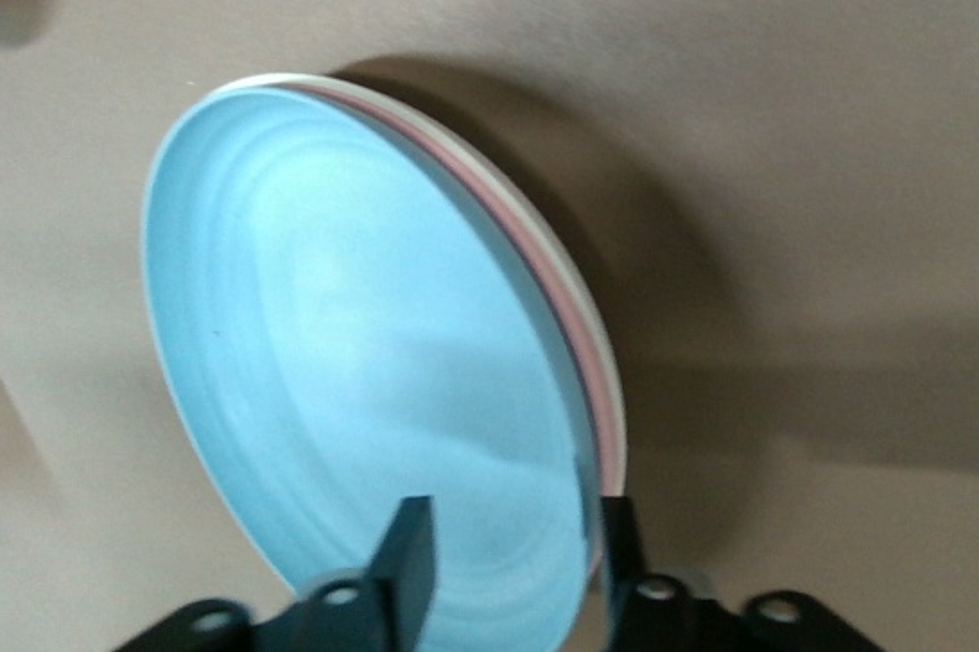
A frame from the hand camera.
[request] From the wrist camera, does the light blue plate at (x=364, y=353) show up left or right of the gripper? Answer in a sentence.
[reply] The side of the gripper that the light blue plate at (x=364, y=353) is on is the left.
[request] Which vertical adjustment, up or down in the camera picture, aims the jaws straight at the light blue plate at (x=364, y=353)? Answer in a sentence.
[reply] To face the light blue plate at (x=364, y=353) head-on, the arm should shift in its camera frame up.
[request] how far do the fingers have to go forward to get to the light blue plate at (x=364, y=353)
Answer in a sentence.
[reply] For the fingertips to be even with the light blue plate at (x=364, y=353), the arm must advance 7.5 centimeters.
